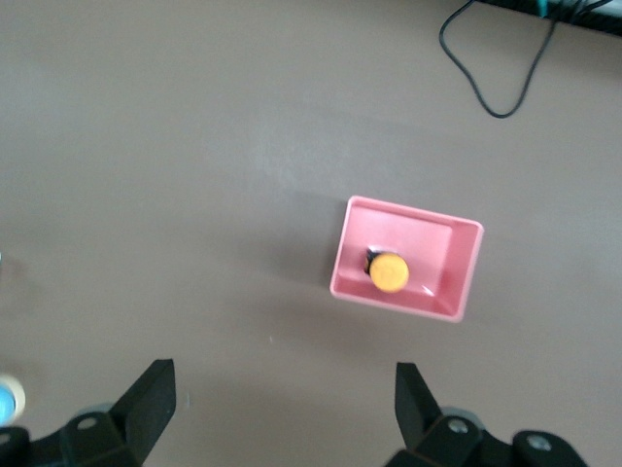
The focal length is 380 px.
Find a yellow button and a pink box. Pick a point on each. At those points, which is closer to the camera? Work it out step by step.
Yellow button: at (387, 268), depth ≈ 38.9 cm
Pink box: at (437, 243), depth ≈ 47.0 cm
Compare the depths: 38.9 < 47.0
Closer: yellow button
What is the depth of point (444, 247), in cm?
47.0
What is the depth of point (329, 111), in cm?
46.0
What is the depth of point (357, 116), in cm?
45.9
